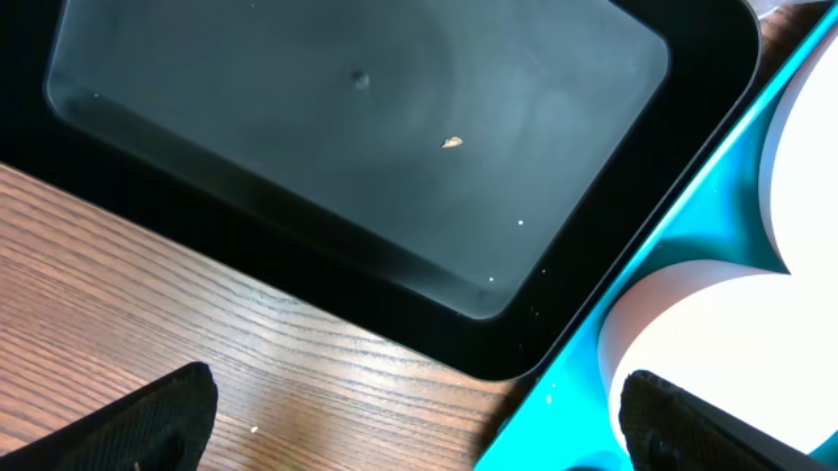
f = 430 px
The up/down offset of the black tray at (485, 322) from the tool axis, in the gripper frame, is 74 mm down.
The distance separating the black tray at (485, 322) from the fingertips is 146 mm.
